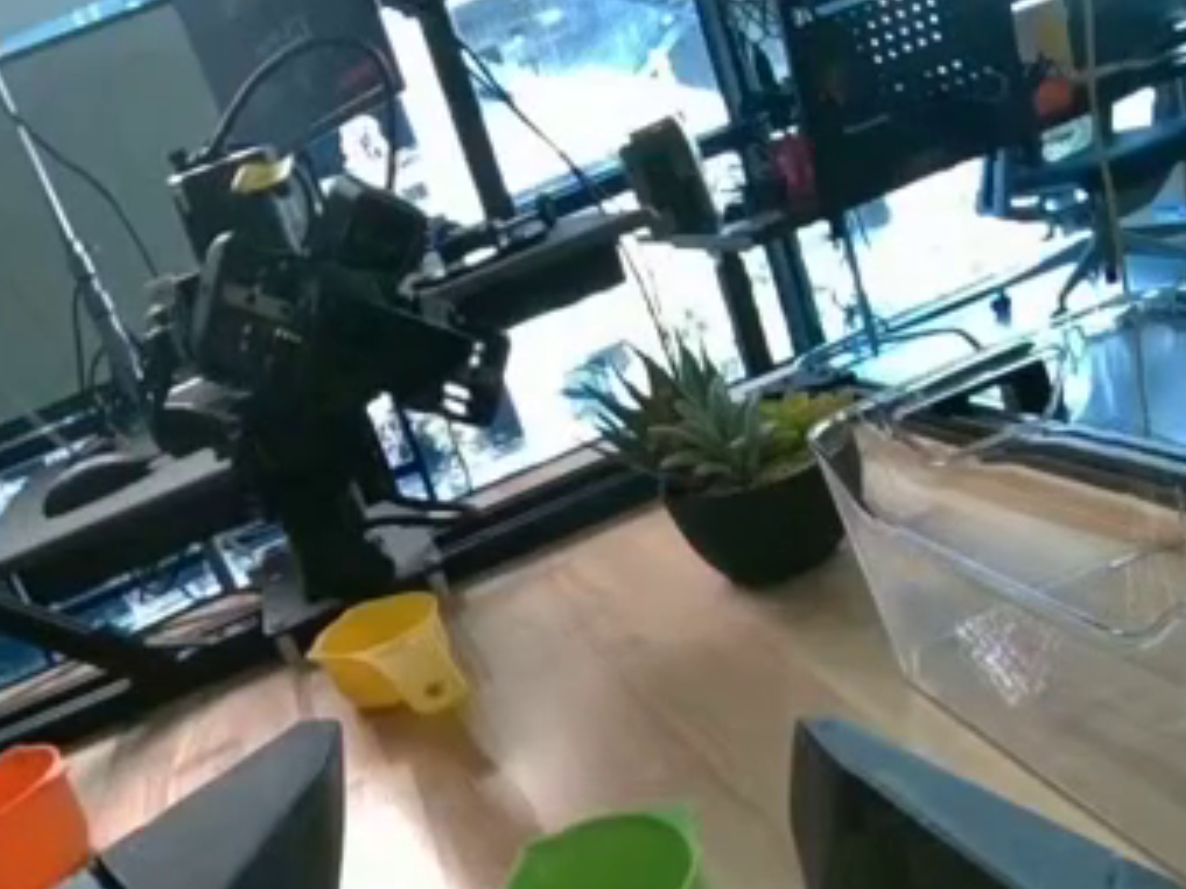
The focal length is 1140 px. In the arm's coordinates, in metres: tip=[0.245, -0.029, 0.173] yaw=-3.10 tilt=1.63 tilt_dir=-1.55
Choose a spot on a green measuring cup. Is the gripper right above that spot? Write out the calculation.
Green measuring cup: at (586, 876)
Where the gripper would land: below the image
Error right in the image ≈ -0.029 m
Error up in the image ≈ 0.241 m
Image right, in the arm's axes = (cos(yaw), sin(yaw)) = (cos(-3.10), sin(-3.10)) = (-0.999, -0.042)
Image up, in the arm's axes = (-sin(yaw), cos(yaw)) = (0.042, -0.999)
Move = error right × image right + error up × image up = -0.029 × (-0.999, -0.042) + 0.241 × (0.042, -0.999) = (0.039, -0.240) m
Target = tip + move = (0.245, -0.029) + (0.039, -0.240) = (0.284, -0.269) m
Distance to move = √(0.039² + (-0.240)²) = 0.243 m
Lined up (within 0.02 m)? 0.243 ≥ 0.02, so no
